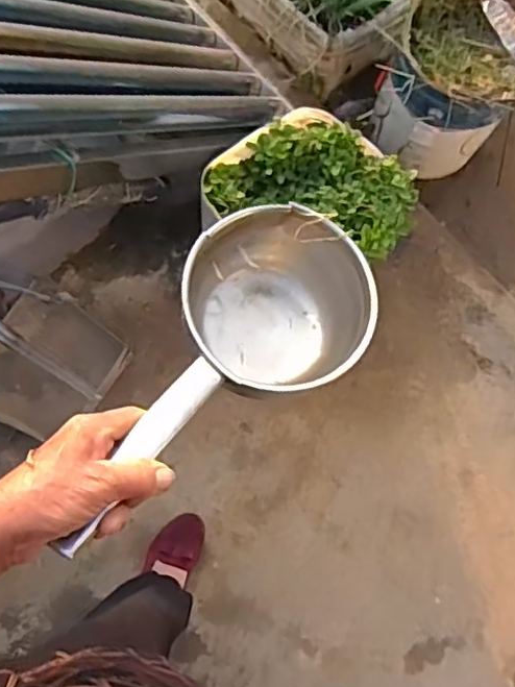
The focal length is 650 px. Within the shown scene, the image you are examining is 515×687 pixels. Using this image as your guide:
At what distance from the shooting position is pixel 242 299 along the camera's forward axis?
2.019 ft

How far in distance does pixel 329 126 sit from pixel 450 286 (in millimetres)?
467

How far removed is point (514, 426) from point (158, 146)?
877 millimetres

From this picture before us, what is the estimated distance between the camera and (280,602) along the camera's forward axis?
1.23 meters

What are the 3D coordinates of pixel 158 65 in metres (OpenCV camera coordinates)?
(-0.189, -0.536, 1.187)

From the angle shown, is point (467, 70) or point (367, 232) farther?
point (467, 70)

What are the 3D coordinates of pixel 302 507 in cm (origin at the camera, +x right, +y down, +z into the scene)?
(8.2, 30.6, 127.3)

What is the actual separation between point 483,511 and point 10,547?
1.08m

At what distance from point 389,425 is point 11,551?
3.279 feet

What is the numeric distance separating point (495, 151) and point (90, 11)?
3.098 ft

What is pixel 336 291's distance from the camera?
58.3cm

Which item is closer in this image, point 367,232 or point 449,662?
point 367,232

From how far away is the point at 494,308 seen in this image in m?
1.38

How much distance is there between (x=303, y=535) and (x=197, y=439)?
0.27 meters

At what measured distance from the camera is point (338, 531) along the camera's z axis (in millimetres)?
1271

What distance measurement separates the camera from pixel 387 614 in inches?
48.94

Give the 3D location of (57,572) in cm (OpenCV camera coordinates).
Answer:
(-36.3, 41.0, 118.4)

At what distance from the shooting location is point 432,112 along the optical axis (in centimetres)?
128.4

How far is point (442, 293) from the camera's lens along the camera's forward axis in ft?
4.50

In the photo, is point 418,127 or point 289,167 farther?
point 418,127

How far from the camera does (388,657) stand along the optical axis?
1.23 meters
